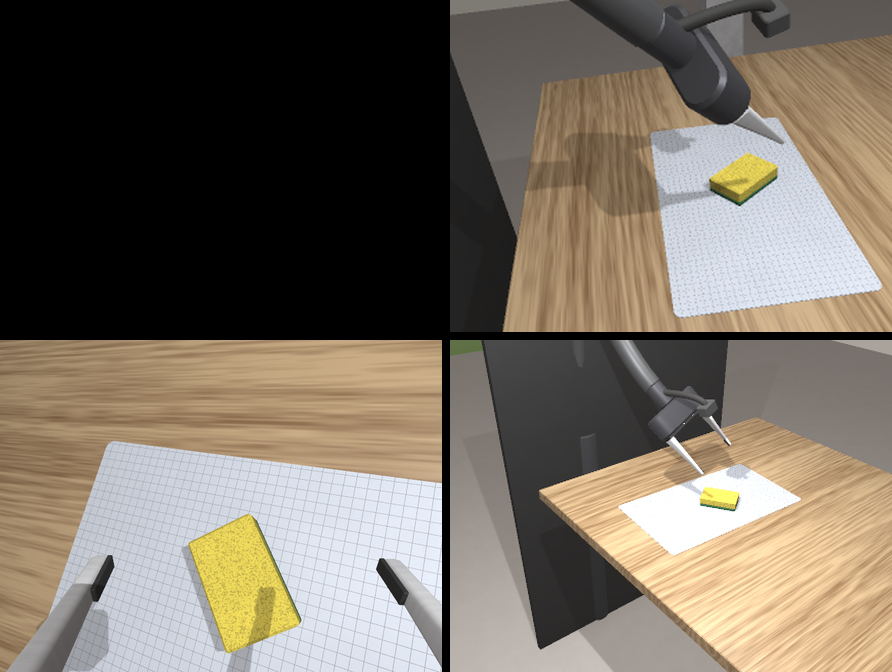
How far off is the sponge at x=243, y=584 from whoever took this picture? The sponge at x=243, y=584 sits about 232 mm away.
How long would a straight line from the sponge at x=243, y=584 to pixel x=397, y=511 be? roughly 129 mm
Say the depth of pixel x=360, y=579. 229 mm, roughly.
Please report the distance between the lens and pixel x=231, y=361. About 318 mm.
How far away from the viewer does pixel x=313, y=627 sit? Roughly 232 mm from the viewpoint.
Quick check: how far is pixel x=313, y=627 from pixel x=231, y=361? The distance is about 262 mm.
Tell me how far into the scene pixel x=397, y=511 sits, measured from the camera. 233 mm or so.
For the log: distance between pixel x=205, y=348 and pixel x=360, y=579? About 277 mm, straight-line.
